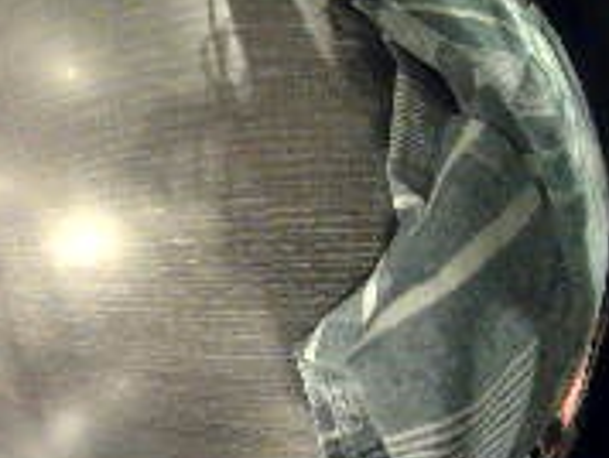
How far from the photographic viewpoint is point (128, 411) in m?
0.065

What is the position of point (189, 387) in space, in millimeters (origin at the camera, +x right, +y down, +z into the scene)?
(-32, 53, 70)

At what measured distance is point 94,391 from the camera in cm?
6.1

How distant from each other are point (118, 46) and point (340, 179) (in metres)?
0.072

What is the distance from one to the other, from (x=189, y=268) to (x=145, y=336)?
0.092 feet

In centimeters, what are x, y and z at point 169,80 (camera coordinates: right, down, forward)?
(-3.0, -4.1, 5.7)

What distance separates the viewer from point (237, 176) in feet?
0.213

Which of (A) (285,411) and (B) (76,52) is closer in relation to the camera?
(B) (76,52)

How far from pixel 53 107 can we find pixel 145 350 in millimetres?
85

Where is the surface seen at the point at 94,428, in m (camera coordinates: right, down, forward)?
(-0.076, 0.089, 0.063)

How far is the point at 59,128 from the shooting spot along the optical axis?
48mm

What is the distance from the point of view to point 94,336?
0.192ft

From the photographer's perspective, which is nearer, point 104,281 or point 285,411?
point 104,281

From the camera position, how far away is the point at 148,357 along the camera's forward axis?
6.5 centimetres

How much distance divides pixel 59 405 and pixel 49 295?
58 millimetres

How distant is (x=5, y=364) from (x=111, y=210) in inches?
3.85

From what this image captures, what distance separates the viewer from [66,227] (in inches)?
2.06

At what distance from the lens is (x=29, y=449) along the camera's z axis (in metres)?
0.054

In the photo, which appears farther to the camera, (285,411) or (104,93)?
(285,411)

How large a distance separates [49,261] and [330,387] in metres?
0.100

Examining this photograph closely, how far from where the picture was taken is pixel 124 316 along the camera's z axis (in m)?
0.061
